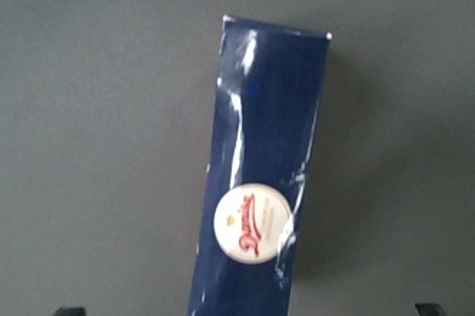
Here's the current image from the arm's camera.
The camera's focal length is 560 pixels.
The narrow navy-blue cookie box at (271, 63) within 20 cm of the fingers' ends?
yes

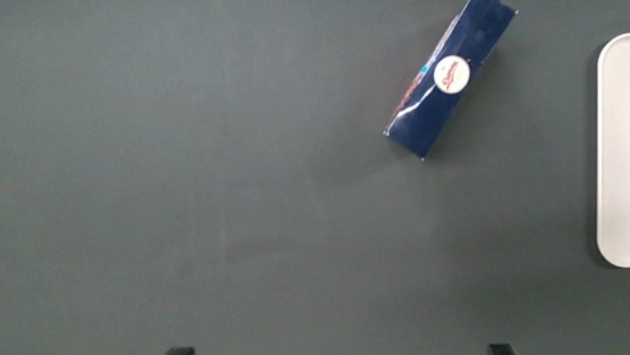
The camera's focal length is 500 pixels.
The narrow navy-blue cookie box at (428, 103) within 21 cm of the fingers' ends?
no

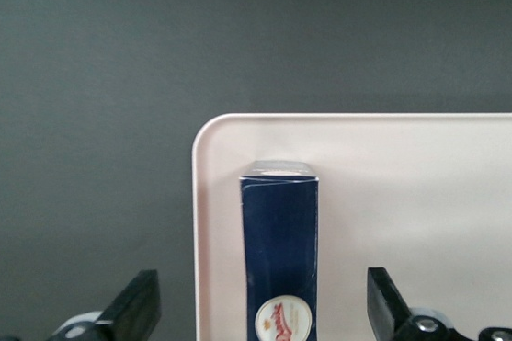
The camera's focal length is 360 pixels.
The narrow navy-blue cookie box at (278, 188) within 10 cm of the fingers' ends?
yes

